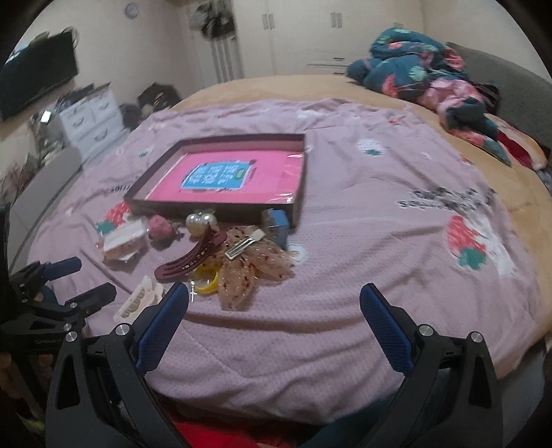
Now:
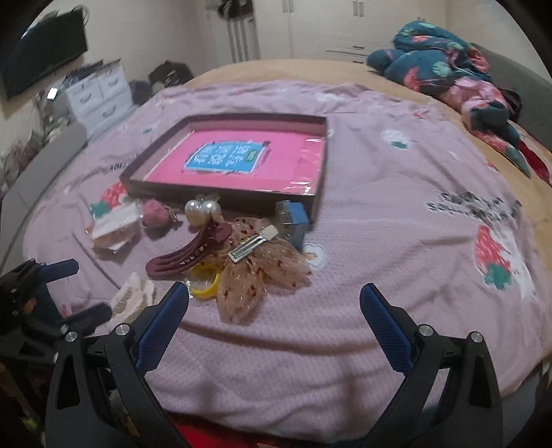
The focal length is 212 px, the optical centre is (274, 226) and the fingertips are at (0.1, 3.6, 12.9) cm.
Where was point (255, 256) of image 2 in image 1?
[247, 254]
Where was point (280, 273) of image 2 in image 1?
[268, 266]
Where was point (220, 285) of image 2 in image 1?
[220, 279]
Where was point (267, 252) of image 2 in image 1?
[256, 250]
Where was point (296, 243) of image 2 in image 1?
[280, 243]
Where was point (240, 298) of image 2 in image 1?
[236, 287]
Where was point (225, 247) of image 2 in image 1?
[222, 249]
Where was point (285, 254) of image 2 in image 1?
[271, 251]
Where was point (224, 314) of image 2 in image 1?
[224, 302]
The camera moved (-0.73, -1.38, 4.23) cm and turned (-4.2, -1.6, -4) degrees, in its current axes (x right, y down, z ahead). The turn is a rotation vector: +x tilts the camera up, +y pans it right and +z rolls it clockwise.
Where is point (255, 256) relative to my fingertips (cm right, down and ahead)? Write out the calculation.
Same point in image 1: (247, 254)
Lens distortion: small
Without the rotation = (247, 254) rotated by (4.2, 1.6, 4) degrees = (252, 237)
Disparity in y = 237 - 256 = -19 px
Pixels from centre = 237 - 226 = 11 px
Depth = (focal length * move down - pixels from centre * move ahead) / disparity = (212 * (-1.38) - 11 * 4.23) / (-19) = (-292.56 - 46.53) / (-19) = -339.09 / (-19) = 17.8 cm
Right of the camera = (x - centre x) * depth / focal length = (255 - 274) * 17.8 / 212 = -1.6 cm
Down from the camera = (y - centre y) * depth / focal length = (256 - 226) * 17.8 / 212 = 2.5 cm
From the fingertips = (right, down, depth) - fingertips = (-1.6, 2.5, 17.8) - (0.1, 3.6, 12.9) = (-1.7, -1.1, 4.9) cm
Would closing now pinch that exact spot? no
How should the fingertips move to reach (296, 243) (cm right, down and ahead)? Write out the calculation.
Same point in image 1: (280, 243)
Lens distortion: small
Without the rotation = (280, 243) rotated by (4.2, 1.6, 4) degrees = (285, 228)
Disparity in y = 228 - 243 = -15 px
Pixels from centre = 228 - 226 = 2 px
Depth = (focal length * move down - pixels from centre * move ahead) / disparity = (212 * (-1.38) - 2 * 4.23) / (-15) = (-292.56 - 8.46) / (-15) = -301.02 / (-15) = 20.1 cm
Right of the camera = (x - centre x) * depth / focal length = (296 - 274) * 20.1 / 212 = 2.1 cm
Down from the camera = (y - centre y) * depth / focal length = (243 - 226) * 20.1 / 212 = 1.6 cm
From the fingertips = (right, down, depth) - fingertips = (2.1, 1.6, 20.1) - (0.1, 3.6, 12.9) = (2.0, -2.0, 7.2) cm
Would closing now pinch that exact spot? no
